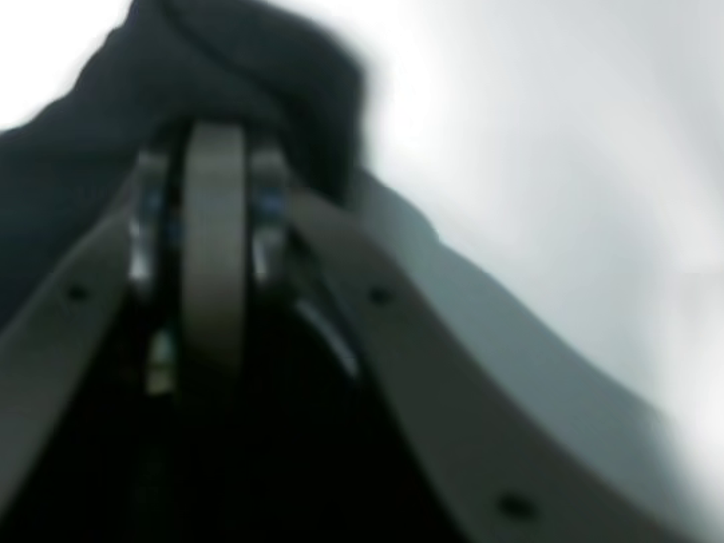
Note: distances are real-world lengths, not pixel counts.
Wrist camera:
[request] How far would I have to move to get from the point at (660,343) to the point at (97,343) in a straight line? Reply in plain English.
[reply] Straight-line distance, the point at (660,343) to the point at (97,343): 7.7 centimeters.
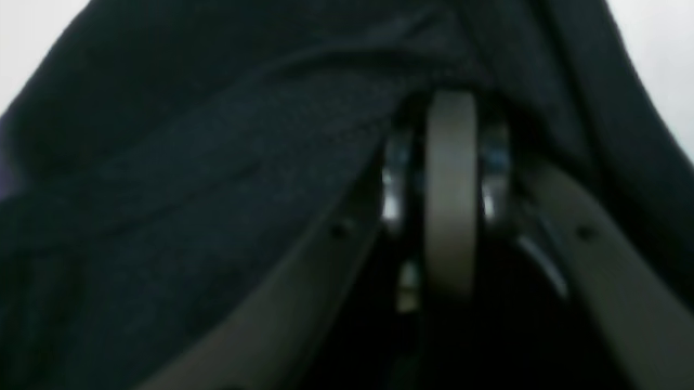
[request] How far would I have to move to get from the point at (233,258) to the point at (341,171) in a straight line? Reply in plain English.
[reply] Straight-line distance, the point at (233,258) to the point at (341,171): 4.3 centimeters.
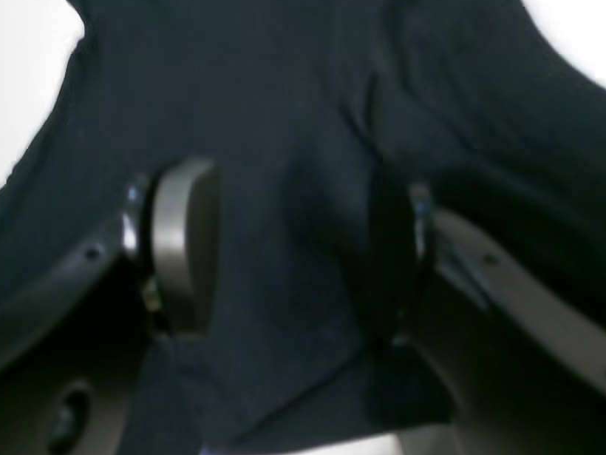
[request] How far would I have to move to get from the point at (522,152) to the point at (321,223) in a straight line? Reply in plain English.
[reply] Straight-line distance, the point at (522,152) to the point at (321,223): 8.8 centimeters.
